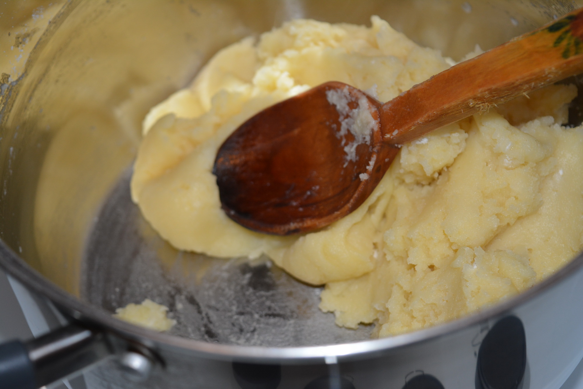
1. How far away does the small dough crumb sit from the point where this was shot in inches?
10.3 inches
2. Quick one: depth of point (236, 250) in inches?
11.0 inches
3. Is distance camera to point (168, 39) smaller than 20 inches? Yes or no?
Yes
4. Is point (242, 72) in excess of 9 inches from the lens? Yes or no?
Yes
